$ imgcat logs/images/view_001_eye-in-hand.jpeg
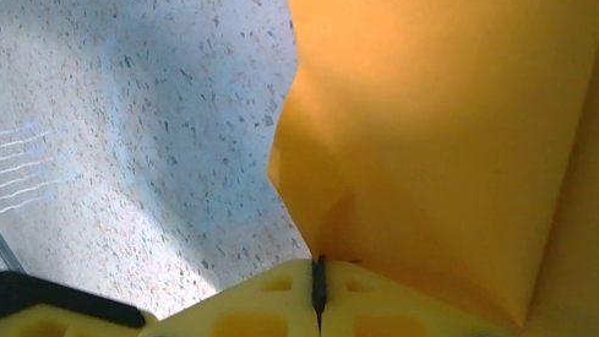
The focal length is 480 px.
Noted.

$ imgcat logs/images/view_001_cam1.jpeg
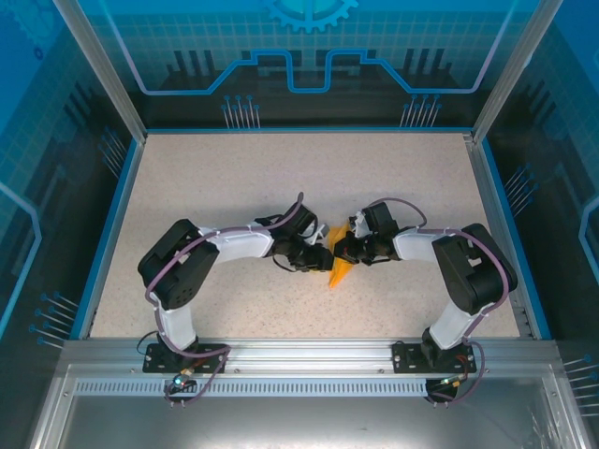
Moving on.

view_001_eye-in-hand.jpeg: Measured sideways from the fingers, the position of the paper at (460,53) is 2.0 centimetres right.
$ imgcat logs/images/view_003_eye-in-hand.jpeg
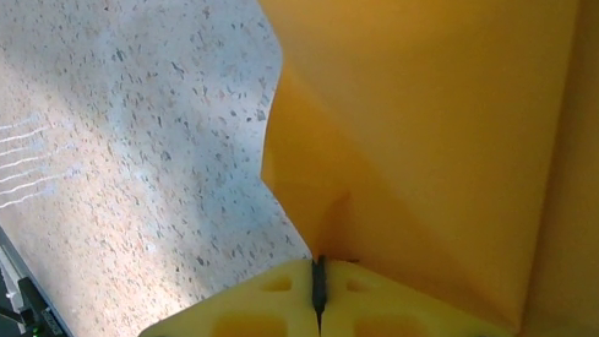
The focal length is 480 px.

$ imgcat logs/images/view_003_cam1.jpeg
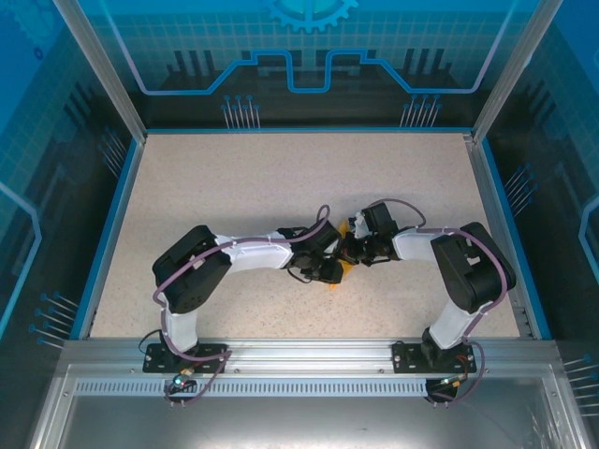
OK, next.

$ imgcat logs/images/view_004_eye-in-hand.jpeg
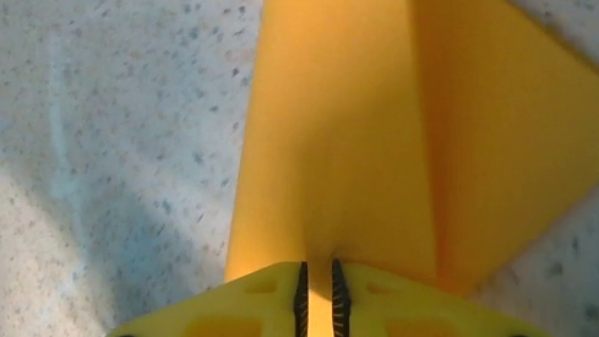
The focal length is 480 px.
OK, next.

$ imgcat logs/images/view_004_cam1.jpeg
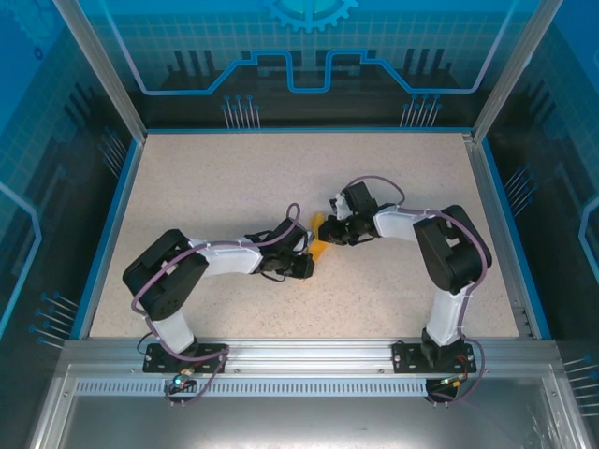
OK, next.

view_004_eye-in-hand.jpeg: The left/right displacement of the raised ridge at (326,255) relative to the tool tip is 0.1 centimetres right.
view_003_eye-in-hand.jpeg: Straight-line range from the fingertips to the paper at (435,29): 5.3 centimetres.
